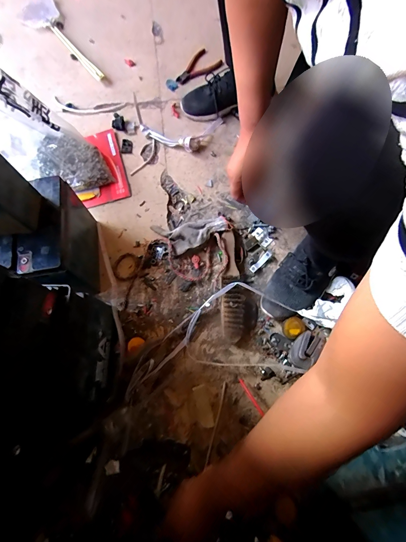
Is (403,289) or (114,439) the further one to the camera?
(114,439)

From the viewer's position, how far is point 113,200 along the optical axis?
67.1 cm

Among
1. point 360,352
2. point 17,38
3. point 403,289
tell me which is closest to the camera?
point 403,289

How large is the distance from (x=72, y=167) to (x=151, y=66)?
416mm

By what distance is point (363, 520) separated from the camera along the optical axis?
433 millimetres

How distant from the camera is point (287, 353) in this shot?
543 mm

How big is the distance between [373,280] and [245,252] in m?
0.420

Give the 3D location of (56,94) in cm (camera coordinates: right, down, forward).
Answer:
(-41.6, -50.0, 79.2)

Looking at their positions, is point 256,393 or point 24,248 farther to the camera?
point 256,393

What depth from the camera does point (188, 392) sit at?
53.3cm

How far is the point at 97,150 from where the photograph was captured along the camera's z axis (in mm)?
681

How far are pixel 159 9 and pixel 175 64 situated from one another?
336 mm

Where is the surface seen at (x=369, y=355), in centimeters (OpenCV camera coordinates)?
(12.9, 6.6, 21.7)

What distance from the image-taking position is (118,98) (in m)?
0.771

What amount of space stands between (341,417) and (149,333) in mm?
404

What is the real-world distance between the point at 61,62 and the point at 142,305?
2.555 feet

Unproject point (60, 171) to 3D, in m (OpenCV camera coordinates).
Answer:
(-0.344, -0.239, 0.674)

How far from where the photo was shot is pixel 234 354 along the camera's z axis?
556 mm

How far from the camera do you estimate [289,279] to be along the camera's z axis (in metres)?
0.545

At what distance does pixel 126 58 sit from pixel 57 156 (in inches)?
15.82

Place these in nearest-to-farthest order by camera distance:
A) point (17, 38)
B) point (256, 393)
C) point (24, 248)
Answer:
point (24, 248) < point (256, 393) < point (17, 38)

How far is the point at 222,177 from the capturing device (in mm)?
686
